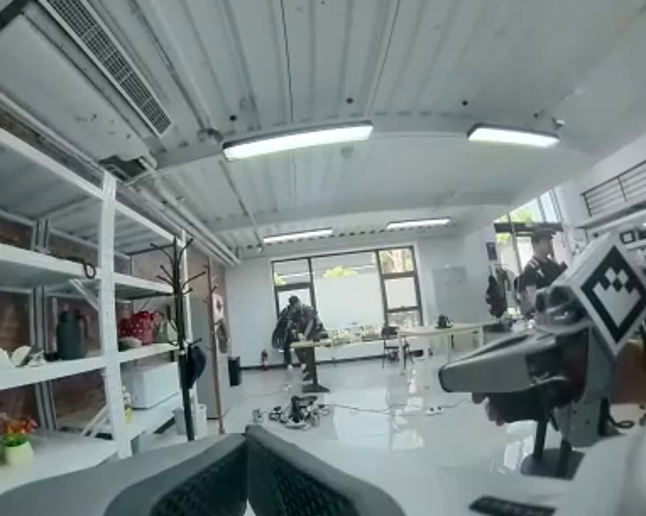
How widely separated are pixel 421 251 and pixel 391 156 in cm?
349.9

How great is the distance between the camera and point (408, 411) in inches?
100.35

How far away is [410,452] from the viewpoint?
1695 millimetres

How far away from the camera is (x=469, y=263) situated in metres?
6.140

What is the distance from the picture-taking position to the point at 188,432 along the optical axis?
1.181 m

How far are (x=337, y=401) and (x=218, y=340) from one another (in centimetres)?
197.7

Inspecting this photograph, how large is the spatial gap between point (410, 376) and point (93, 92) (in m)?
5.039

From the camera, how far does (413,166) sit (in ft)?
11.744

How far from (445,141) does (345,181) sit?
1.365m

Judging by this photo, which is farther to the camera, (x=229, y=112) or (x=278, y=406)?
(x=278, y=406)

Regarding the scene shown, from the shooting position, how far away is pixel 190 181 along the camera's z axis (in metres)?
2.781

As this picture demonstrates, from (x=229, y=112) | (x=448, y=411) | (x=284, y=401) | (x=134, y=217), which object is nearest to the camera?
(x=134, y=217)

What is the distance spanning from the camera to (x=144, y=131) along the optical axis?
1550 millimetres

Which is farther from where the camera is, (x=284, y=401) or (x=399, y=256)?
(x=399, y=256)

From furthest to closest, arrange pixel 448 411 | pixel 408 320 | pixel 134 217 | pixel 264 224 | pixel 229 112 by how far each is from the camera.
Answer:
1. pixel 408 320
2. pixel 264 224
3. pixel 448 411
4. pixel 229 112
5. pixel 134 217

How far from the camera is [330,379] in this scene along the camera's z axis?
4.166 m

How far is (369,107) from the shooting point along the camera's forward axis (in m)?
2.298

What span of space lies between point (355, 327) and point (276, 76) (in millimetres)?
4962

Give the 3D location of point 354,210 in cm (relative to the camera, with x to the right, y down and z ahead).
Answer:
(51.3, -76.5, 432.8)

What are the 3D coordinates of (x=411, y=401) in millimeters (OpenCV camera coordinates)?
(1155, 1652, 2848)

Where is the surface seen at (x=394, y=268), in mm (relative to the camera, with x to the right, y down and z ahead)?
(1659, 210, 6130)

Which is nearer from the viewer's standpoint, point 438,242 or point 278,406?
point 278,406

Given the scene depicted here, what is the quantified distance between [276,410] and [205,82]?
3.211 metres
